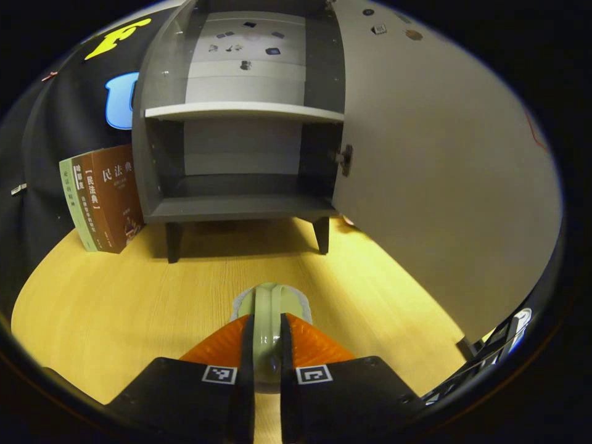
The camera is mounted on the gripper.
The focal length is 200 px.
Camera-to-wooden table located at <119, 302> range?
8.7 inches from the camera.

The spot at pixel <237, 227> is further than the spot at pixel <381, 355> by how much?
Approximately 11.2 inches.

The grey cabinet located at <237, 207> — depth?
Roughly 13.2 inches.

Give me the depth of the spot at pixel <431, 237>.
7.0 inches, roughly.

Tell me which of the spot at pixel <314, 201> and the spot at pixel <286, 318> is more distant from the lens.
Farther: the spot at pixel <314, 201>

